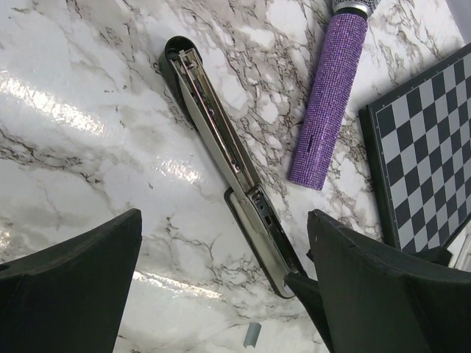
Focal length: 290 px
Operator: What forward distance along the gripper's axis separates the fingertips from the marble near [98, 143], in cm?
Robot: About 7.9 cm, forward only.
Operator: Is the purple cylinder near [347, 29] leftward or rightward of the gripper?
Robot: Right, no doubt.
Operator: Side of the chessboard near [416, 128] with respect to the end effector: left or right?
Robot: I'd say right.
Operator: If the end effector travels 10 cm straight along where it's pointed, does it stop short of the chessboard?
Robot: Yes
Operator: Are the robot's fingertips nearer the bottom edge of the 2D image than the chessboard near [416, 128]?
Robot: Yes.
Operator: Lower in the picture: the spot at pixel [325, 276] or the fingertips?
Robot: The spot at pixel [325, 276] is lower in the picture.
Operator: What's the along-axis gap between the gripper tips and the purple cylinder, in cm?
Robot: Approx. 22.4 cm.
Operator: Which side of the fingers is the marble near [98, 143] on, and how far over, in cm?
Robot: Something like 9.8 cm left.
